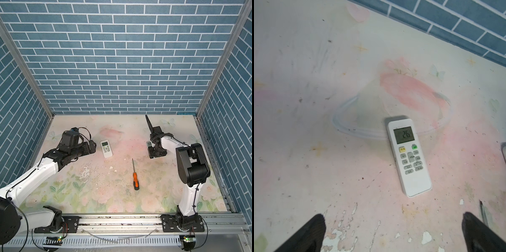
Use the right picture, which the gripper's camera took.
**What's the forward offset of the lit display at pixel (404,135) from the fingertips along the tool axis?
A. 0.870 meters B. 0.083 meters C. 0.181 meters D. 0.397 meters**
C.

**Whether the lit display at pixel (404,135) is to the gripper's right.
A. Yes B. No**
A.

